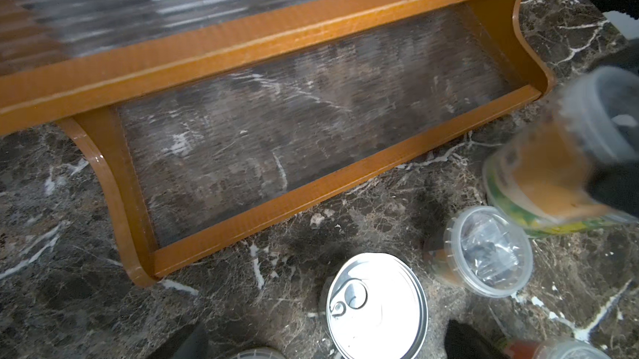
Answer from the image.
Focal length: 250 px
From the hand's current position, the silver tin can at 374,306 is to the right.
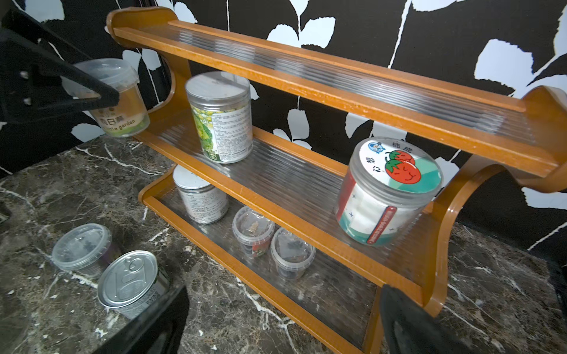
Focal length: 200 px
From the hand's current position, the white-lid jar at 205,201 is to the left.
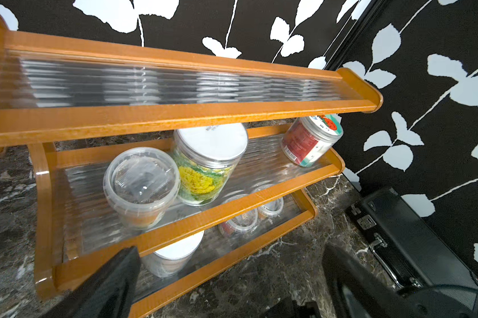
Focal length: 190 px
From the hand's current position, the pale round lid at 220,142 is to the left.
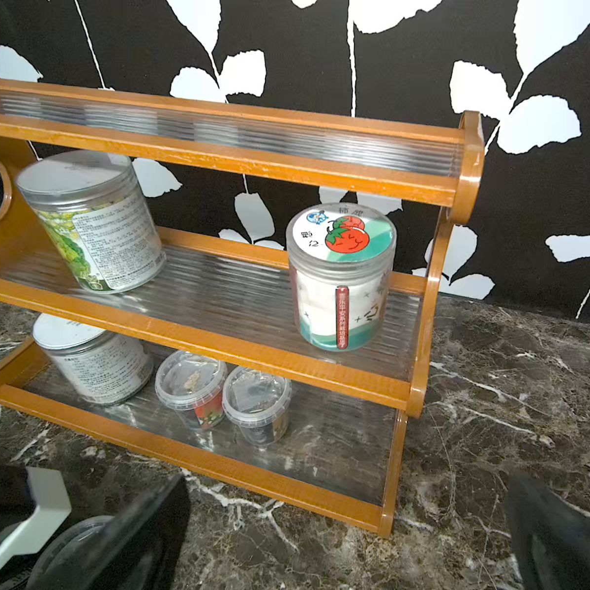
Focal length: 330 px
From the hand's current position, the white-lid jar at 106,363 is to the left.
